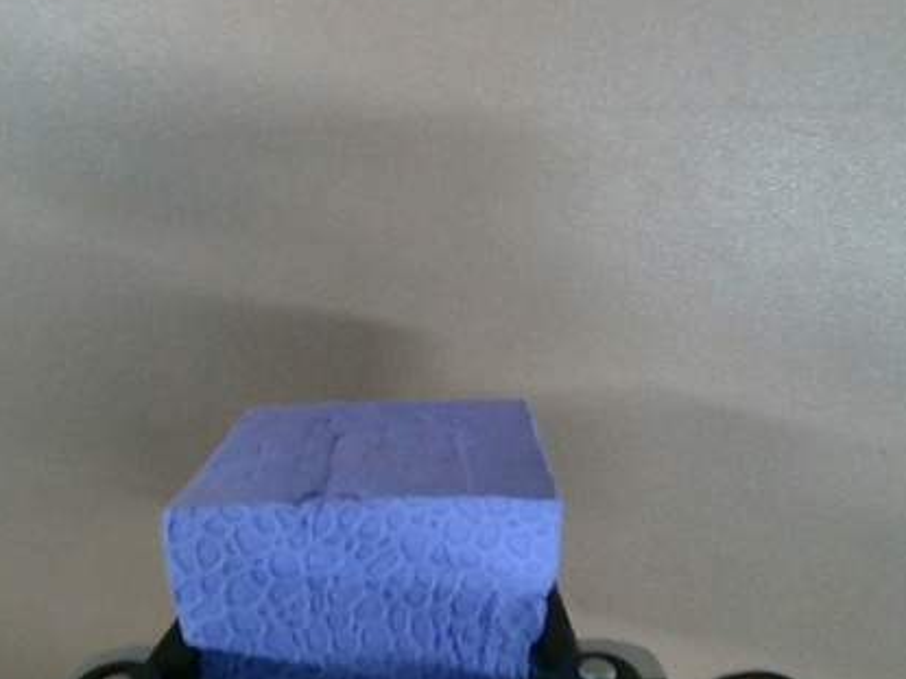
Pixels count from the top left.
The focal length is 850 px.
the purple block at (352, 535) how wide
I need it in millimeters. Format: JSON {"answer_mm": 54}
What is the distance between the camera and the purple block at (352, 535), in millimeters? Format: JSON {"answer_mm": 116}
